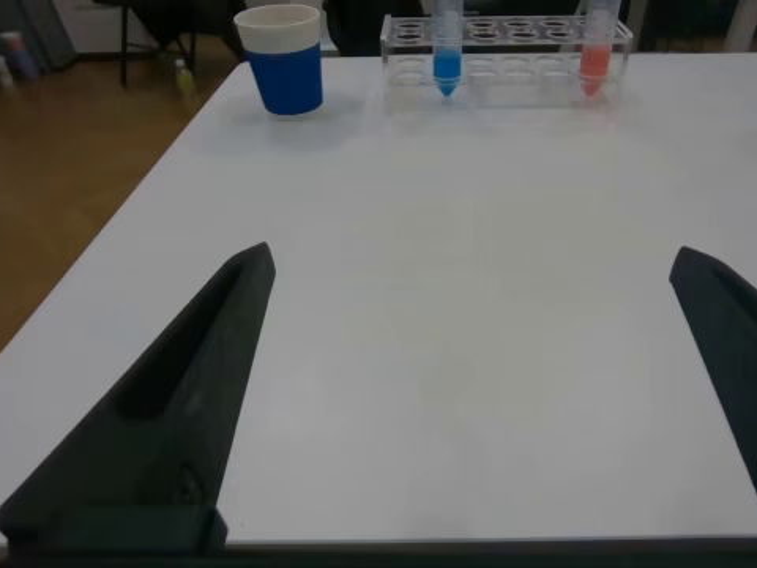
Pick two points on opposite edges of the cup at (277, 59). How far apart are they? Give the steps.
Physical size ≈ 6.4 cm
Endpoints: (247, 60), (318, 59)
Size in the image = √((318 − 247)² + (60 − 59)²) = 71 px
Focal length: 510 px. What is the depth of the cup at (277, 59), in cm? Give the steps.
Depth = focal length × physical size / size in the image = 510 × 6.4 / 71 = 46.0 cm
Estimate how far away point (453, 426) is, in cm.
25.2
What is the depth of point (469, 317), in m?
0.30
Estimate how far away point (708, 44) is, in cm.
286.8
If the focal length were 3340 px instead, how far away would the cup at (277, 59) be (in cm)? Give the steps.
Depth = focal length × physical size / size in the image = 3340 × 6.4 / 71 = 301.1 cm
